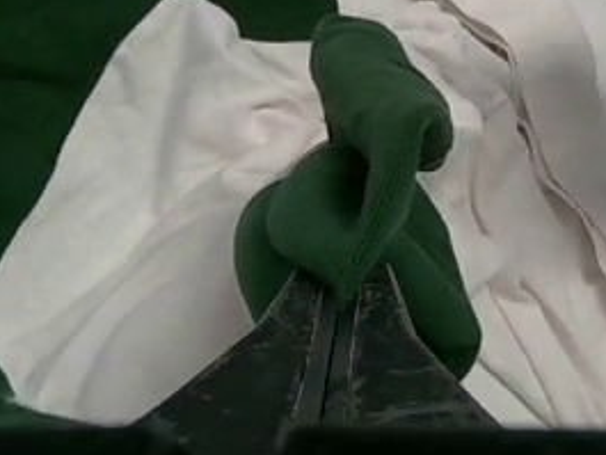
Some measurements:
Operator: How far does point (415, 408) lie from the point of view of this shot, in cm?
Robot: approx. 8.5 cm
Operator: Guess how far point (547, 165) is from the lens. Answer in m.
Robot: approx. 0.530 m
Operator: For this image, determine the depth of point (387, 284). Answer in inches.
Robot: approx. 5.1 in
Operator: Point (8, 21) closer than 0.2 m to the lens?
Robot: nope
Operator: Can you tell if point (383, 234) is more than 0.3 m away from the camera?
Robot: nope
